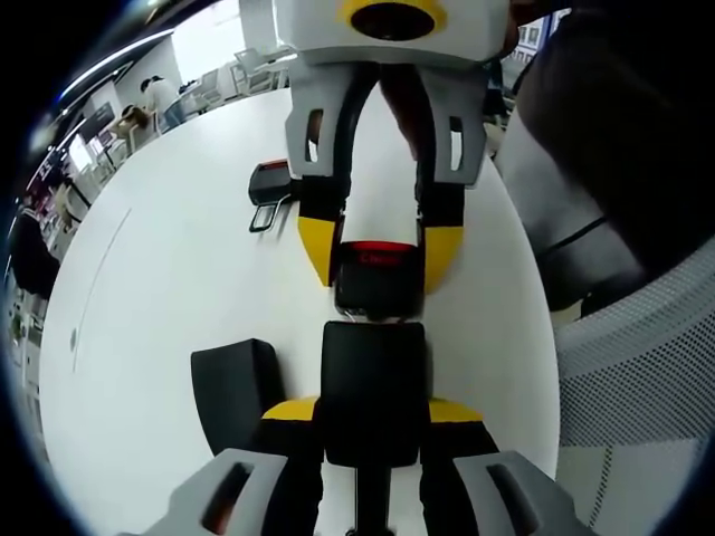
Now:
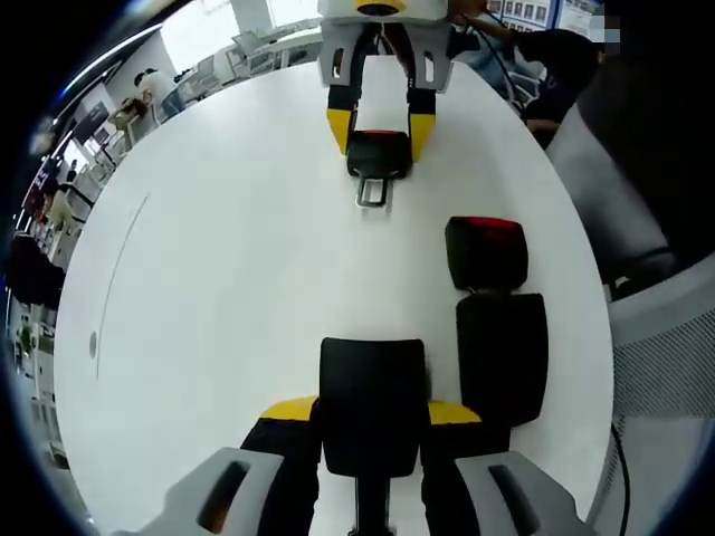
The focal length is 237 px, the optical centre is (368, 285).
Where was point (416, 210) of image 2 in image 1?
hidden
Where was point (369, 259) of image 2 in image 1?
[264, 281]
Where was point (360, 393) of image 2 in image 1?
[216, 395]
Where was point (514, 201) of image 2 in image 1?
hidden
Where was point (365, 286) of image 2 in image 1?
[256, 305]
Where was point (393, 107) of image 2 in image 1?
hidden
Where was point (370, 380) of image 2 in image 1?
[223, 385]
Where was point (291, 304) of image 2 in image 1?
[200, 317]
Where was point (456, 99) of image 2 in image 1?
hidden
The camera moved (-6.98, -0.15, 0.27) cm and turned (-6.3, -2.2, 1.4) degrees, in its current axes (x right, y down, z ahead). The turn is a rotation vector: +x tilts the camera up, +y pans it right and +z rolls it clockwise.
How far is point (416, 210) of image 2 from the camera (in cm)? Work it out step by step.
Match in image 1: hidden, so can't triangulate
Estimated depth: about 17.1 cm
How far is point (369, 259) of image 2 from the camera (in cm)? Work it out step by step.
Match in image 1: (264, 281)
Lens distortion: too large to triangulate
Estimated depth: about 15.8 cm
